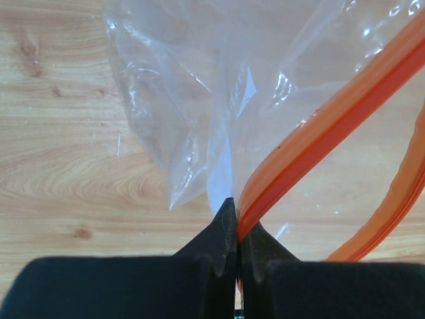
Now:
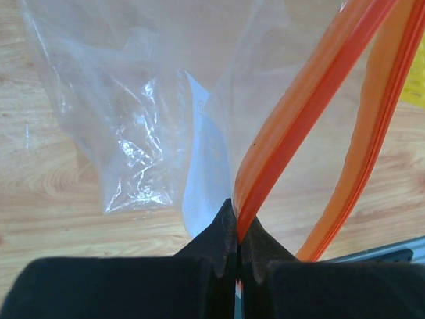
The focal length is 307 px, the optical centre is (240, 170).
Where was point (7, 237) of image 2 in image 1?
[95, 233]
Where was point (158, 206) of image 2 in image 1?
hidden
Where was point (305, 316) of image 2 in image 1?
on the gripper
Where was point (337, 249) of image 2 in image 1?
hidden
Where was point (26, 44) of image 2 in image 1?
[125, 61]
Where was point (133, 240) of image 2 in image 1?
hidden
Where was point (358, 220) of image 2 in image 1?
out of view
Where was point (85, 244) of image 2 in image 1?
[159, 247]
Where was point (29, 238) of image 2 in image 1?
[112, 236]
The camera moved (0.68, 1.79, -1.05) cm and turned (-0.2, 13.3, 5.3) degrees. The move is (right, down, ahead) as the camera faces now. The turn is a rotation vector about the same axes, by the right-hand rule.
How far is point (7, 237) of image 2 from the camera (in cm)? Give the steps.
Match in image 1: (95, 233)
Lens distortion: small
With the camera's turn undone = (95, 233) rotated by (0.2, -13.3, -5.3) degrees = (3, 260)
Parallax in y = 260 - 237 = 23 px
Pixels from centre = 260 - 170 = 90 px
Depth = (focal length × move down - pixels from centre × move ahead) / parallax = (307 × 1.79 - 90 × (-1.05)) / 23 = (549.53 - (-94.5)) / 23 = 644.03 / 23 = 28.0 cm
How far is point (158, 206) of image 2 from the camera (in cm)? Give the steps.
Match in image 1: hidden, so can't triangulate
Estimated depth ≈ 33.2 cm
